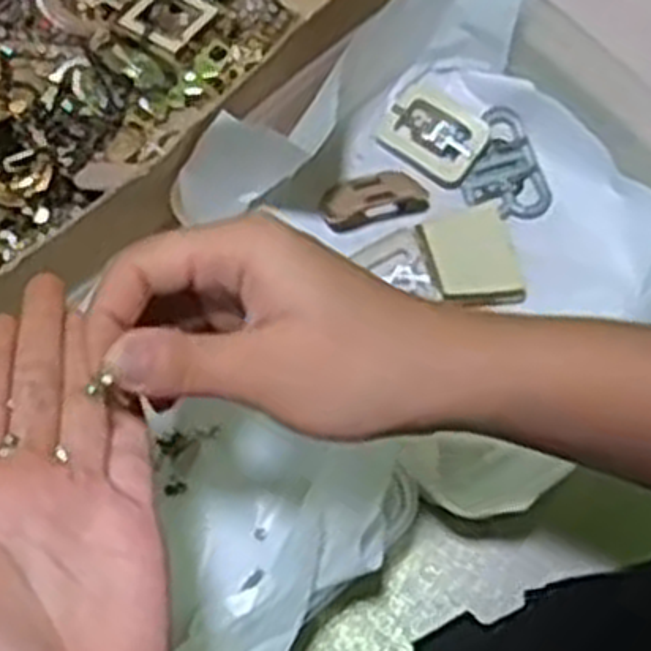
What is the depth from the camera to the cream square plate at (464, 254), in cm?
56.6
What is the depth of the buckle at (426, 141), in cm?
58.6
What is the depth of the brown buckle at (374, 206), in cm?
57.8
